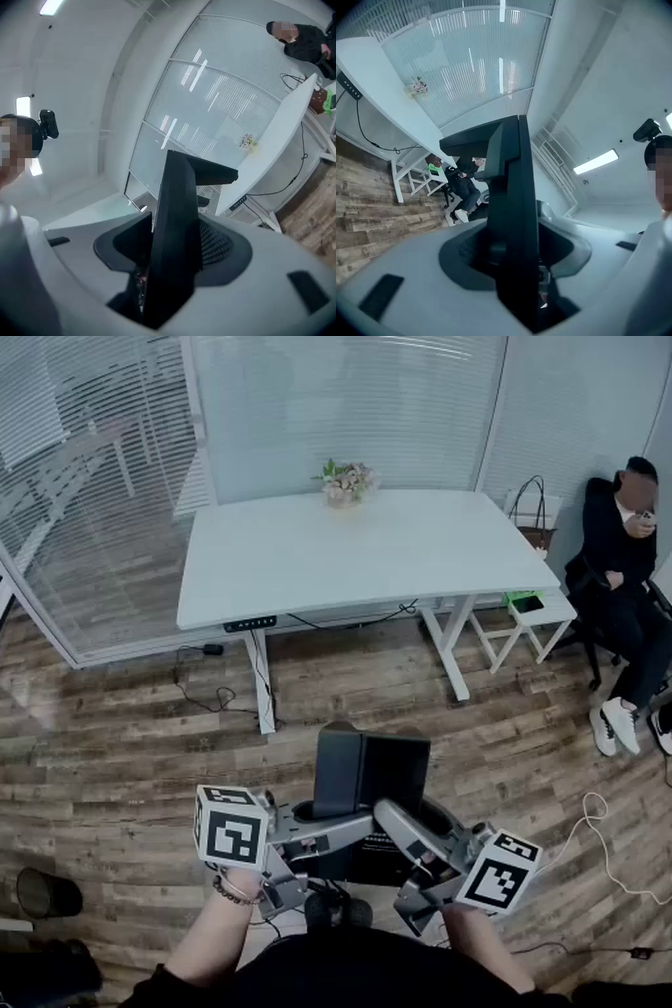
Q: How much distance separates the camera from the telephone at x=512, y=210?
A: 0.078 m
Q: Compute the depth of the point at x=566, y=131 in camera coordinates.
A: 2.283 m
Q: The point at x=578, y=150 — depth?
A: 2.259 m
